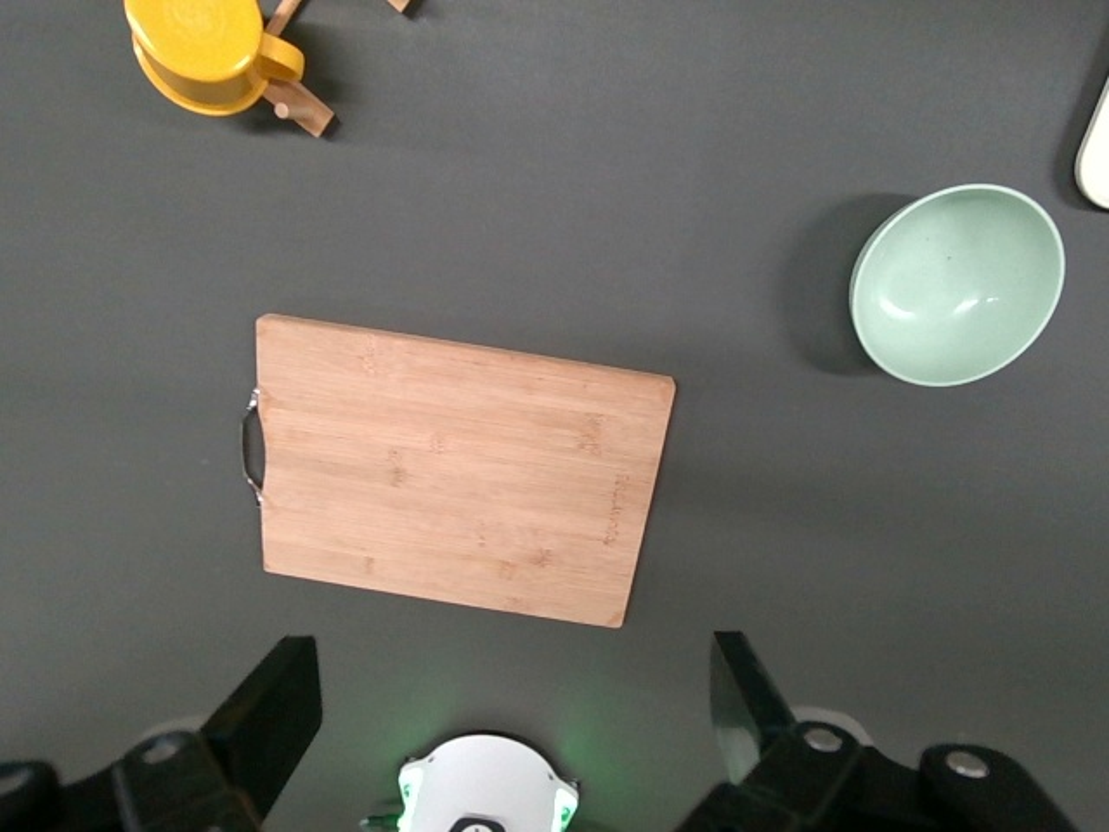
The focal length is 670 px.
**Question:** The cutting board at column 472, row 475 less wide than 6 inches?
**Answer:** no

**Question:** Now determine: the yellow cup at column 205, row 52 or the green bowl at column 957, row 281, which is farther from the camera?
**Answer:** green bowl

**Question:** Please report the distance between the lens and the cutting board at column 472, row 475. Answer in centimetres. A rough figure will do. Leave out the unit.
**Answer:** 56

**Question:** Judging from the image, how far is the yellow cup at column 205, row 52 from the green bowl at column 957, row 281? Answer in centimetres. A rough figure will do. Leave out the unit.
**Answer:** 51

